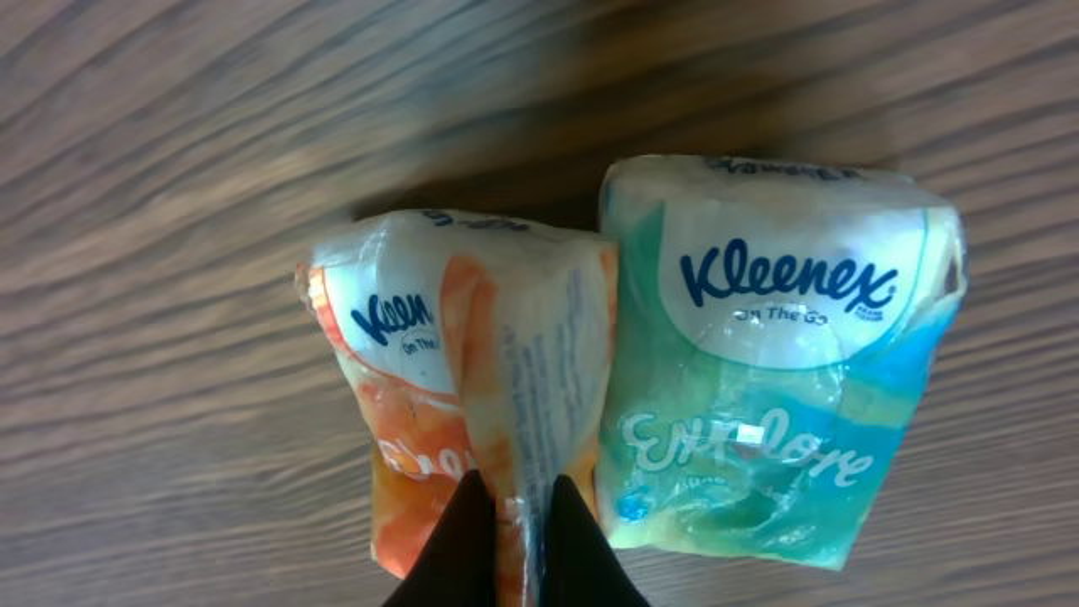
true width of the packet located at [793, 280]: 5.0 cm
